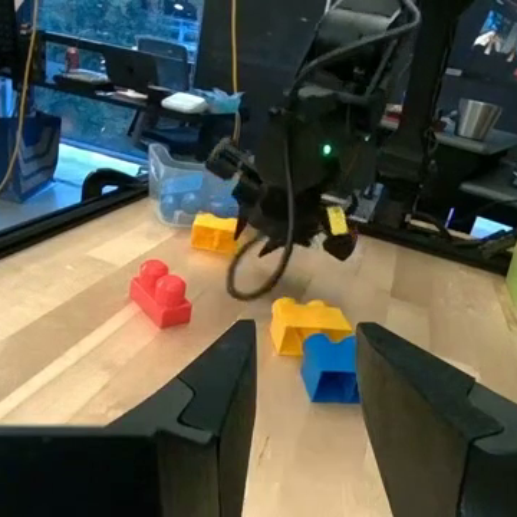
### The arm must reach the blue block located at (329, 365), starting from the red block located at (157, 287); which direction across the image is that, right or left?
right

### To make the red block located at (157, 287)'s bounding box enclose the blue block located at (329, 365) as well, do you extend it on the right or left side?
right

